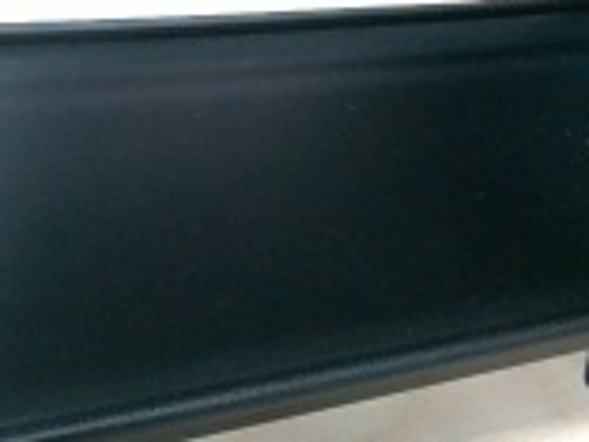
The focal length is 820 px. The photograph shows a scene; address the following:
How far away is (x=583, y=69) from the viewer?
12.56 inches

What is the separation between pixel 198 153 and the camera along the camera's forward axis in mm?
221

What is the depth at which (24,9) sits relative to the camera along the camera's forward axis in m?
0.308

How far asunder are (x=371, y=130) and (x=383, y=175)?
26mm

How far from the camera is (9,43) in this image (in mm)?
256

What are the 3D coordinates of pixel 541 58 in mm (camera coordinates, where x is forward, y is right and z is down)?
(323, 89, -60)

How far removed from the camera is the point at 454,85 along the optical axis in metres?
0.290

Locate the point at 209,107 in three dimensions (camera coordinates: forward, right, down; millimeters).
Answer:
(245, -26, -34)

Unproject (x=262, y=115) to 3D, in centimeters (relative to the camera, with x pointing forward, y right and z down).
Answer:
(24.7, -1.0, -3.2)

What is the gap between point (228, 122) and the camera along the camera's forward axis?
238mm

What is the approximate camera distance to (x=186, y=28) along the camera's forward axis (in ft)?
0.914

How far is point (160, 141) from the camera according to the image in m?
0.223

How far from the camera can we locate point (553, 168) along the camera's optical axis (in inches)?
9.88
